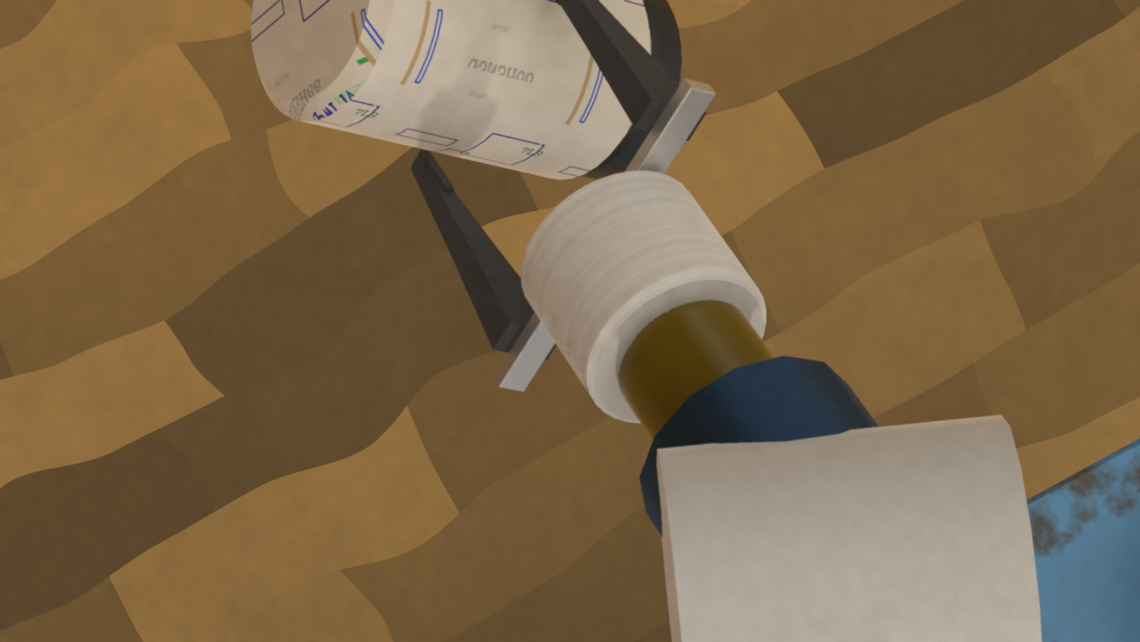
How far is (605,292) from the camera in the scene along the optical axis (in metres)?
1.473

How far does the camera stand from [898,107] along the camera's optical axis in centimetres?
243.9

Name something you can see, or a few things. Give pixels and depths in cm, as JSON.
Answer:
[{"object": "jar", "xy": [460, 76], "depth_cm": 155.7}]

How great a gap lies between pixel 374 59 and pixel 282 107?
0.050 meters

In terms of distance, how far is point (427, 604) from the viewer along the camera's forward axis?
241.0cm

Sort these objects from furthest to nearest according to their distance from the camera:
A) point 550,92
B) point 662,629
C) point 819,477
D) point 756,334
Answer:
point 662,629
point 550,92
point 756,334
point 819,477

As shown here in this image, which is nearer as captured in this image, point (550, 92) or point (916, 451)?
point (916, 451)

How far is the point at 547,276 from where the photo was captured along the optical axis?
1496 mm

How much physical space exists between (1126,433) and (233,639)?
1.621 feet

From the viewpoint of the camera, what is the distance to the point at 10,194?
2431 mm

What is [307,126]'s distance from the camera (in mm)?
2436

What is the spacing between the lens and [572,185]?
2.434m

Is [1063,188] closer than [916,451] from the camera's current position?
No

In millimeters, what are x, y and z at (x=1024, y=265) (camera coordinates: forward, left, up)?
(2430, -247, 30)

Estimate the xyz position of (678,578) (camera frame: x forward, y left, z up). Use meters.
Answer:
(1.359, -0.033, -0.078)

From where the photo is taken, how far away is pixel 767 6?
2.444 metres

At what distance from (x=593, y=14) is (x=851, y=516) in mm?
254

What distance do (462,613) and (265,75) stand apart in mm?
872
